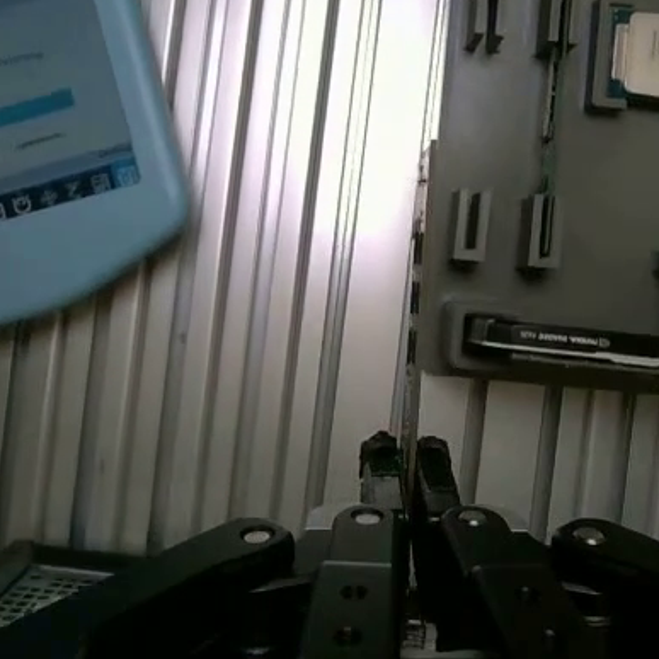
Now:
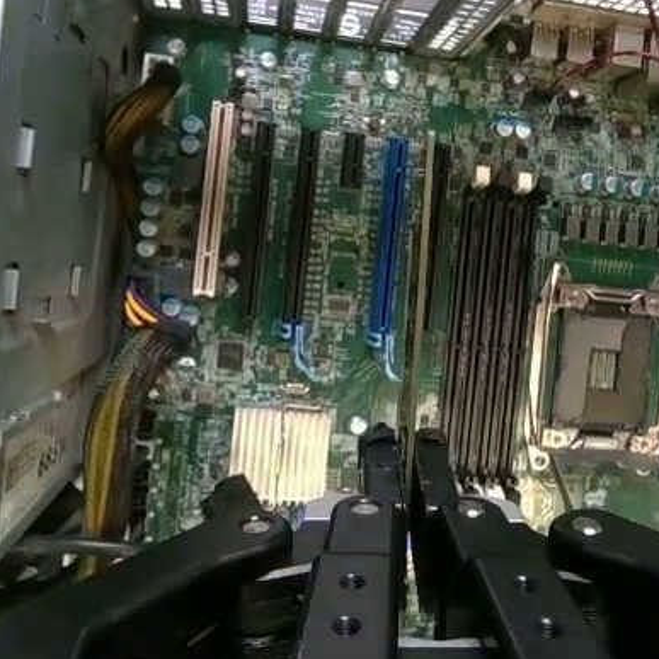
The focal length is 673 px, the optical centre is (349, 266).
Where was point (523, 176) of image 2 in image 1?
out of view
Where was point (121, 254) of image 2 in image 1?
out of view
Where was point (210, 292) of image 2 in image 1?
out of view
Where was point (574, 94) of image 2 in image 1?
out of view
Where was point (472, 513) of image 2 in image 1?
on the gripper
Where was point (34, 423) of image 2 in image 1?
out of view
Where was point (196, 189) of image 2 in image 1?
out of view
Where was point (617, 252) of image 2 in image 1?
out of view
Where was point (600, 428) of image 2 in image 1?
out of view
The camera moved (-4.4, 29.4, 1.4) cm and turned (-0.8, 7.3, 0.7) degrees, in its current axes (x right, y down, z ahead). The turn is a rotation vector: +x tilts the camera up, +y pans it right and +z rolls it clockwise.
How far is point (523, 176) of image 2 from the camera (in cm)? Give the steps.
Match in image 1: out of view, so can't triangulate
Depth ≈ 30.8 cm
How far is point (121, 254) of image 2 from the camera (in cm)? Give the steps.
Match in image 1: out of view, so can't triangulate
Depth ≈ 30.4 cm
